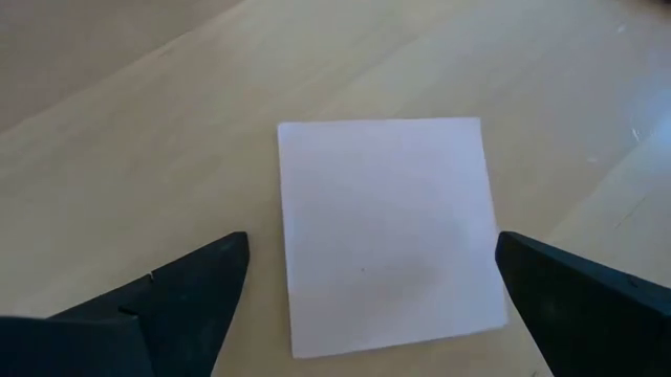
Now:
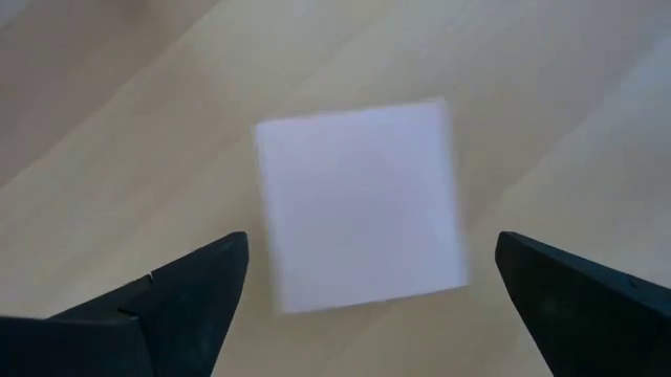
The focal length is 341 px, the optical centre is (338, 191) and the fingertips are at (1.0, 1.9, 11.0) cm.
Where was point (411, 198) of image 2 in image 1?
[447, 219]
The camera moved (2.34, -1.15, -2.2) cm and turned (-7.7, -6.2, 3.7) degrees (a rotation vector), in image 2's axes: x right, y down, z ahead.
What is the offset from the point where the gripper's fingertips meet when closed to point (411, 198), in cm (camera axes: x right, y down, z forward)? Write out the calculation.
In image 1: (447, 219)
Lens distortion: small
With the camera's turn undone = (447, 219) rotated by (7.7, 6.2, -3.7) degrees = (489, 165)
Parallax in x = 489 - 411 = 78 px
Pixels from centre = 489 - 338 = 151 px
Depth = (focal length × move right - pixels from centre × move ahead) / parallax = (341 × 2.34 - 151 × (-2.2)) / 78 = (797.94 - (-332.2)) / 78 = 1130.14 / 78 = 14.5 cm
Right of the camera = (x - centre x) × depth / focal length = (411 - 338) × 14.5 / 341 = 3.1 cm
Down from the camera = (y - centre y) × depth / focal length = (198 - 191) × 14.5 / 341 = 0.3 cm
Offset = (right, down, depth) - fingertips = (3.1, 0.3, 14.5) - (1.0, 1.9, 11.0) = (2.1, -1.6, 3.5) cm
Would the fingertips close on that exact spot? no
